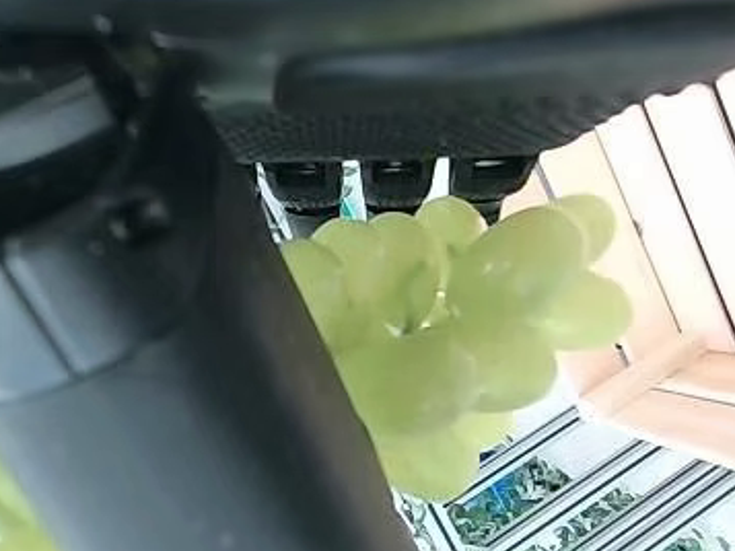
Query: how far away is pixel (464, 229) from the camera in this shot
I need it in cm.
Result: Estimated at 14.1 centimeters.
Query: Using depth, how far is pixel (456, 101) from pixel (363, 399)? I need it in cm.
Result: It's about 6.4 centimeters.
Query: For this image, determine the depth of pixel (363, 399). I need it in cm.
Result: Maybe 11.5 centimeters.
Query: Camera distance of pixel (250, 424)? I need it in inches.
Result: Roughly 2.5 inches.
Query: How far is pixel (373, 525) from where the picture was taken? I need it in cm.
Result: Pixel (373, 525) sits about 8.0 centimeters away.
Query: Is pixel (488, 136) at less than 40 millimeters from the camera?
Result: No
